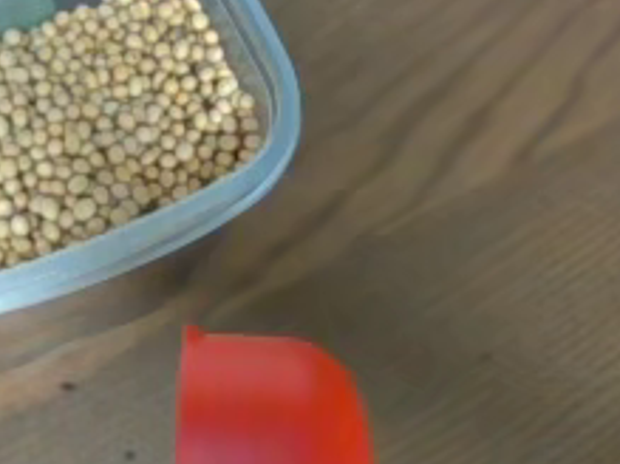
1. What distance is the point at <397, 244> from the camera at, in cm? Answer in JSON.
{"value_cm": 38.8}
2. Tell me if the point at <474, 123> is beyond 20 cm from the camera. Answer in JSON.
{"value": true}
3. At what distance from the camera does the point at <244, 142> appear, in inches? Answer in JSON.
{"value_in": 13.3}
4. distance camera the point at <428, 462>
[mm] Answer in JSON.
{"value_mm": 357}
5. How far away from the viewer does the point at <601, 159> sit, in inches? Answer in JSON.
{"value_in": 16.4}
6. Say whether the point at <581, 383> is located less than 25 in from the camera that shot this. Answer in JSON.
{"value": true}
